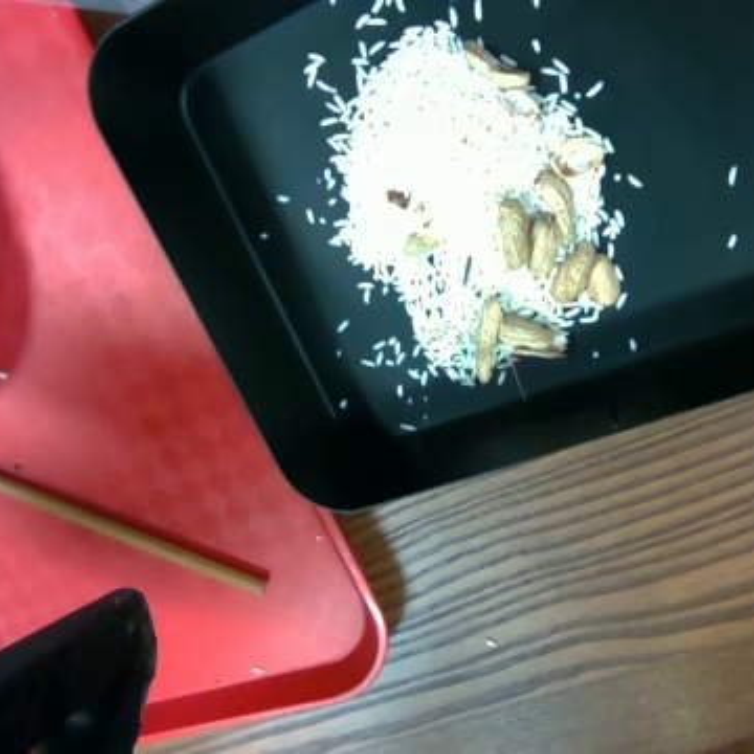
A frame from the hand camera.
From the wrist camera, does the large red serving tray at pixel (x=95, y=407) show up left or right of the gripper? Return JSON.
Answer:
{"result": "left"}
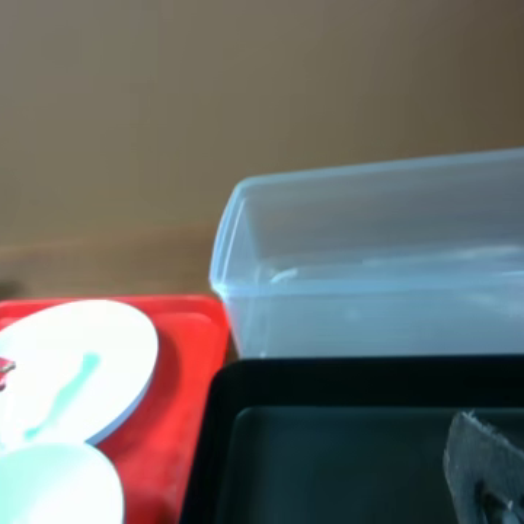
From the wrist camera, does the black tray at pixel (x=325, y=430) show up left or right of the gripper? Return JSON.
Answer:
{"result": "right"}
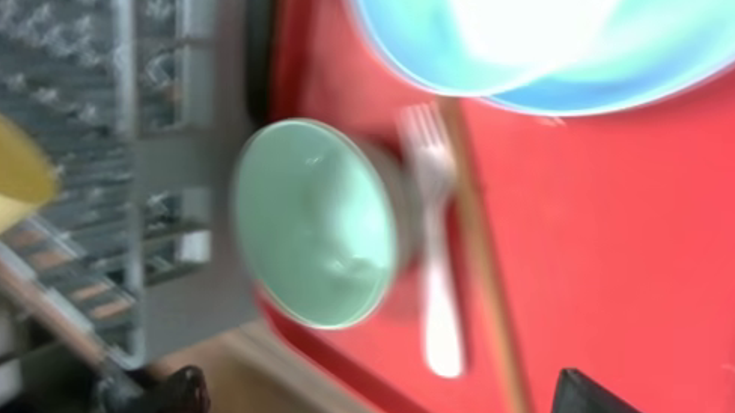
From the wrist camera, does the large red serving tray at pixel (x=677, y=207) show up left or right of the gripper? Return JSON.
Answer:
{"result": "right"}
